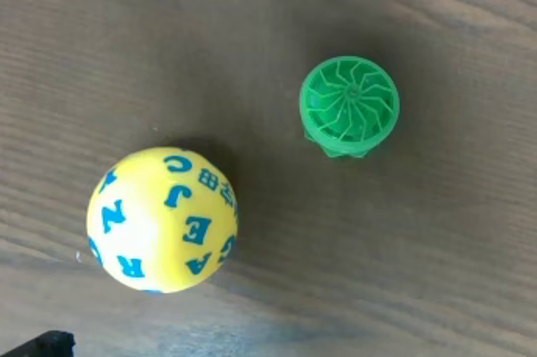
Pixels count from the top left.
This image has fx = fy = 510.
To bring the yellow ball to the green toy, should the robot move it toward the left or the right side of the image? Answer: Right.
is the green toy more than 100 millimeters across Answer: No.
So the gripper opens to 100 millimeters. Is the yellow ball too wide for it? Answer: No.
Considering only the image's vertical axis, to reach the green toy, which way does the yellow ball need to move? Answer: Up.
